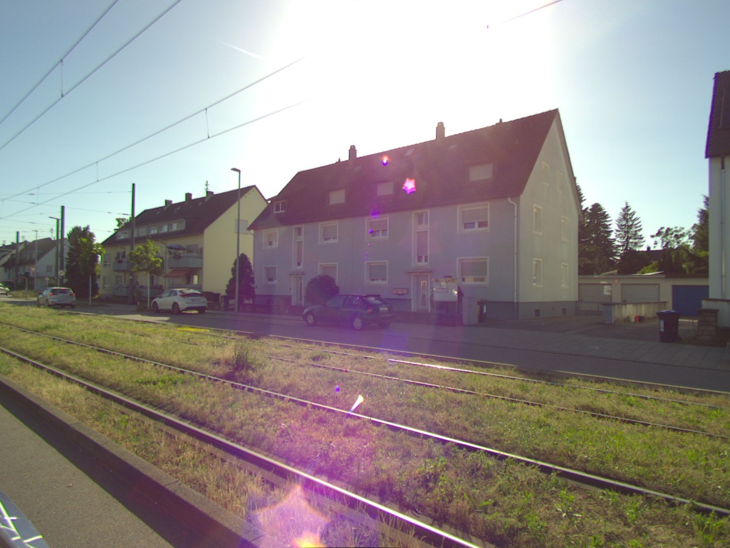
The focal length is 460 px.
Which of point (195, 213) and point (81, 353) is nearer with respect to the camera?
point (81, 353)

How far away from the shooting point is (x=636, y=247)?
265 feet

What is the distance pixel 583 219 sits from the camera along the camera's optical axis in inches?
1197

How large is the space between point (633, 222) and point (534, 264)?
2673 inches

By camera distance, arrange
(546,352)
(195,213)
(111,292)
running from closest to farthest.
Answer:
1. (546,352)
2. (195,213)
3. (111,292)

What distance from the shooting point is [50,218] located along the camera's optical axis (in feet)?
158

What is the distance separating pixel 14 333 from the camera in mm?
13377

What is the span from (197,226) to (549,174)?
107 feet

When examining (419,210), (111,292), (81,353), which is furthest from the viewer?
(111,292)

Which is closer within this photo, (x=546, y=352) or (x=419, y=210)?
(x=546, y=352)

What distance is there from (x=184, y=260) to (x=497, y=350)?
36.0m

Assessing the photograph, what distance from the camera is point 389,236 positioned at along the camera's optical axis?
28.0 meters

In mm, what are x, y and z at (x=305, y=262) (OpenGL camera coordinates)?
(-4324, 812, -32896)

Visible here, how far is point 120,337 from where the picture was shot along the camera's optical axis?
12.2 m

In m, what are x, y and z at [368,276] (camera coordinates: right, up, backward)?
(0.25, -0.20, -29.36)

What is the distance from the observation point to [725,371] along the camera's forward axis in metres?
9.59

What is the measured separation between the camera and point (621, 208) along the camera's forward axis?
8030 cm

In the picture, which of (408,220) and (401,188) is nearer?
(408,220)

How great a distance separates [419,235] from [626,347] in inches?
603

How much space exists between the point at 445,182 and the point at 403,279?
6028 millimetres

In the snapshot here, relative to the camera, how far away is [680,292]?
106 ft

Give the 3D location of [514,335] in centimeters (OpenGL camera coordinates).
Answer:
(499, -200, -1525)

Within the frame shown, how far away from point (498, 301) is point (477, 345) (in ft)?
34.2
